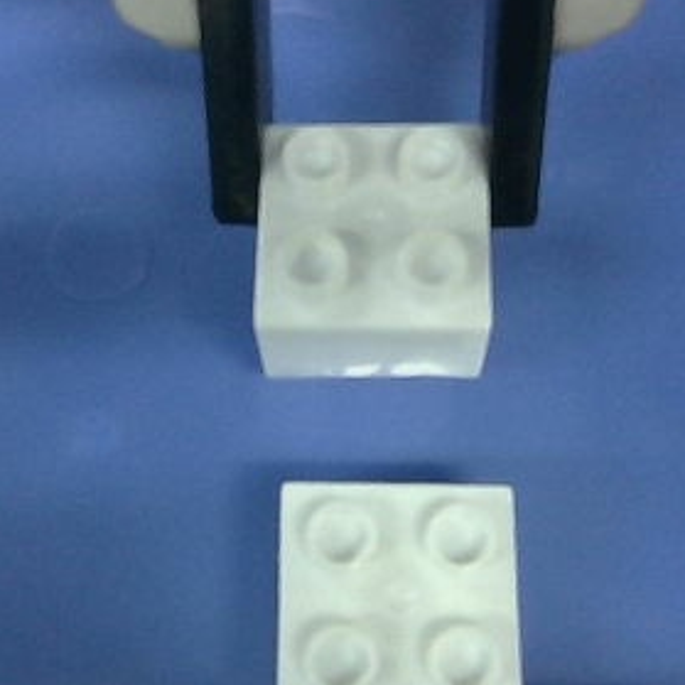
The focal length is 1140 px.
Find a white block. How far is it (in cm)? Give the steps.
Location: (394, 570)
Edges: (281, 606), (516, 606)
Span in pixels = 516 - 281 = 235 px
True span ~ 3.1 cm
Distance from the camera = focal length * true span / span in pixels = 1140 * 3.1 / 235 = 15.0 cm
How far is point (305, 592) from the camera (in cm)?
14.9
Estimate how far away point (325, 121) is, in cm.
19.2
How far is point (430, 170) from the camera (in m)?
0.155
